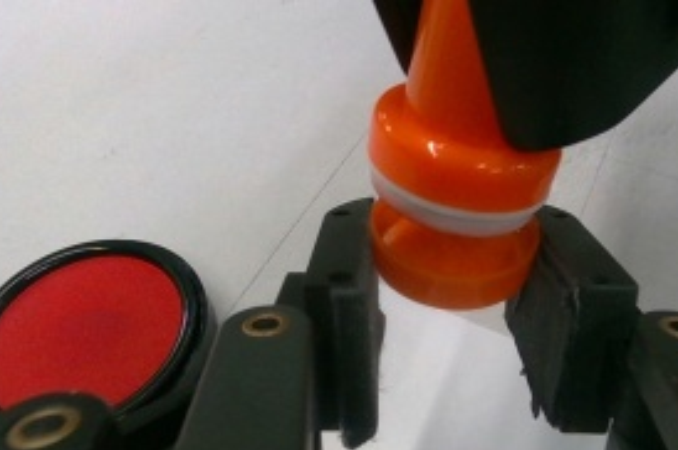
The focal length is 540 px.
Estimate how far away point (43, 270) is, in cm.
16.3
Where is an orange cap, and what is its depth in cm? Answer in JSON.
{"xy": [461, 186], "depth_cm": 7.4}
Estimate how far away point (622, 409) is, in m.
0.079
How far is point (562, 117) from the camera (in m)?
0.063
